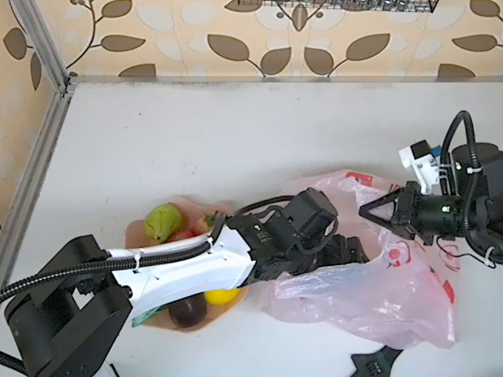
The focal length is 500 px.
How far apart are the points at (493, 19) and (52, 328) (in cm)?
106.3
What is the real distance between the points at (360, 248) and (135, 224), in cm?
40.4
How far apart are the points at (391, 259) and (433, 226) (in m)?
0.093
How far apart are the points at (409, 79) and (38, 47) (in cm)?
90.2
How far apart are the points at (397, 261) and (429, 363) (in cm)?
21.3
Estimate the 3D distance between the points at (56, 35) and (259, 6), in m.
0.485
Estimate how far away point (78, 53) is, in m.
1.214
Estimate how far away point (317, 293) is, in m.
0.694
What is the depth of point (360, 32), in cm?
115.3
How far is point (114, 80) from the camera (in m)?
1.242
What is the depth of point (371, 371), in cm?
80.4
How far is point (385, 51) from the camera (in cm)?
119.3
